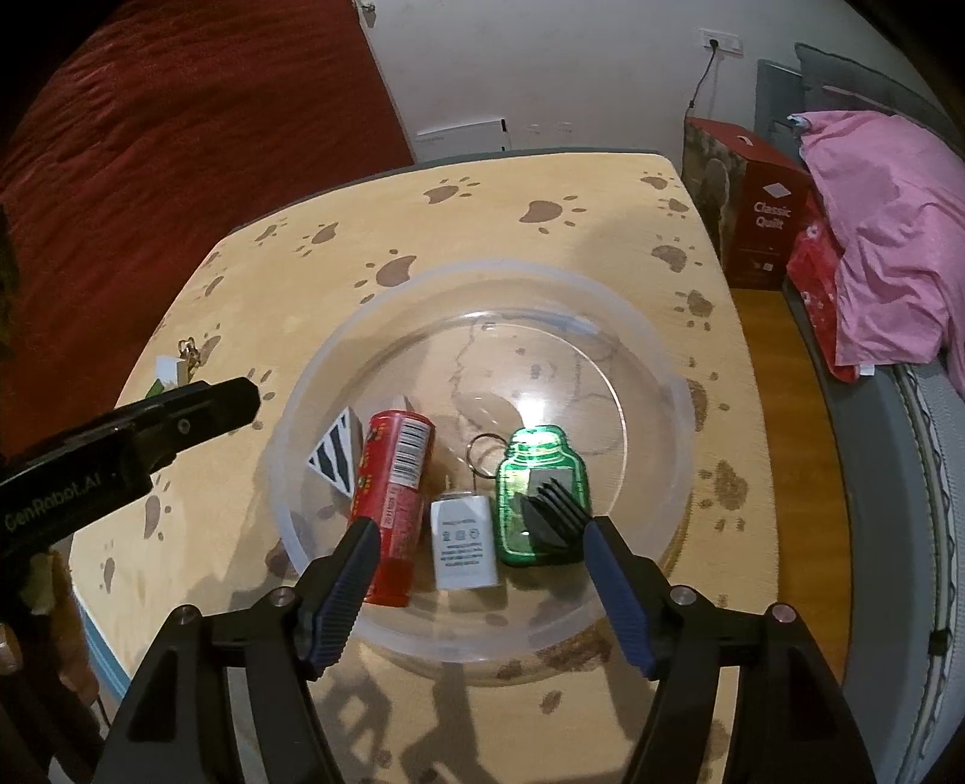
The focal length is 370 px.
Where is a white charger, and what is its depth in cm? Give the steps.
Location: (463, 540)
Edges: (431, 544), (493, 537)
Apparent size = sqrt((493 - 431)**2 + (544 - 537)**2) = 62 px
Real size ~ 2.8 cm
Distance from the camera = focal length * real size / apparent size = 370 * 2.8 / 62 = 16.7 cm
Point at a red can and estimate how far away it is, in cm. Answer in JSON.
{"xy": [395, 483], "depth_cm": 15.9}
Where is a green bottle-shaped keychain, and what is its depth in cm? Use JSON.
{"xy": [537, 477], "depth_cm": 16.4}
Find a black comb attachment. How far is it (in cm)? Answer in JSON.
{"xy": [555, 519], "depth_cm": 14.6}
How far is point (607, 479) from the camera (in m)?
0.179
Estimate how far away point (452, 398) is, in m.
0.222
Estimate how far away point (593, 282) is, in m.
0.207
